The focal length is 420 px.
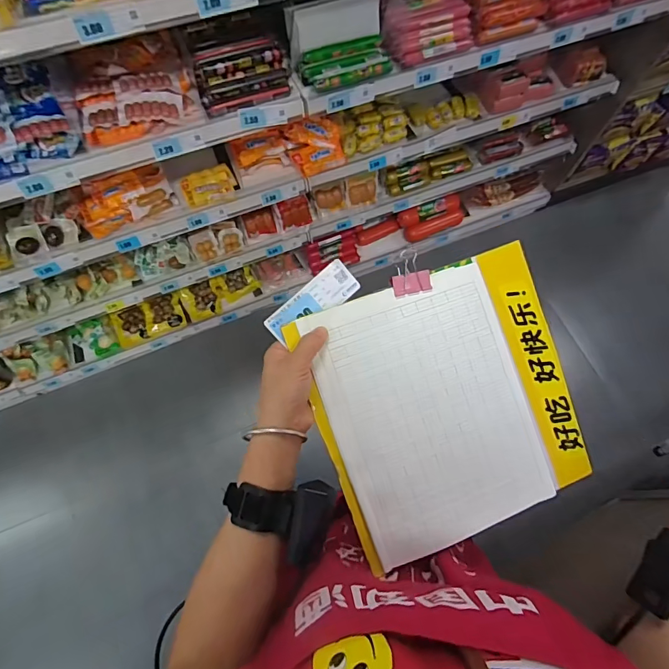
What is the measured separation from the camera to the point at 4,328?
113.2 centimetres

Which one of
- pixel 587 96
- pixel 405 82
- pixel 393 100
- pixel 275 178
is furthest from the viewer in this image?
pixel 587 96

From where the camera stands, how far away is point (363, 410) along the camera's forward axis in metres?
0.409

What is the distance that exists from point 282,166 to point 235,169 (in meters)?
0.118

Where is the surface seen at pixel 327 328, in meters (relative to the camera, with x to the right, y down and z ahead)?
(-0.007, -0.006, 0.414)

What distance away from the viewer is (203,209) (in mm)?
1029

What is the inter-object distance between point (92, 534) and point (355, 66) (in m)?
1.485

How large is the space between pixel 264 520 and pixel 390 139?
103.6 cm

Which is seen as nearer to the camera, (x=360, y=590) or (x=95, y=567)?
(x=360, y=590)

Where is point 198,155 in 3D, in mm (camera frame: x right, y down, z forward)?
(-352, -465, 1082)

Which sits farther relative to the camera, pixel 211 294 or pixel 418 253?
pixel 418 253

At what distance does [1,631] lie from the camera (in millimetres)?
1193

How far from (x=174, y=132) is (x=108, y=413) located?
95.3 centimetres

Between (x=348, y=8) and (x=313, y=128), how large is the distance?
0.873 ft

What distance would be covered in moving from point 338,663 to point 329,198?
4.004 ft

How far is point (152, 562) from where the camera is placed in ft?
4.212

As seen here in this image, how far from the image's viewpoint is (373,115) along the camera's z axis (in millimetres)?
1161

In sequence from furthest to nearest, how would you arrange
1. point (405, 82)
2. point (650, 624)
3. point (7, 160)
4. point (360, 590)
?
point (405, 82) → point (7, 160) → point (650, 624) → point (360, 590)

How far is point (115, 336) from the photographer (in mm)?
1379

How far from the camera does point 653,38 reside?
1.211m

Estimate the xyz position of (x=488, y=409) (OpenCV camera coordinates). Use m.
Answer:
(0.159, 0.077, 0.431)

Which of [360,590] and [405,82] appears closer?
[360,590]

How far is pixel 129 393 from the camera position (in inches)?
54.02
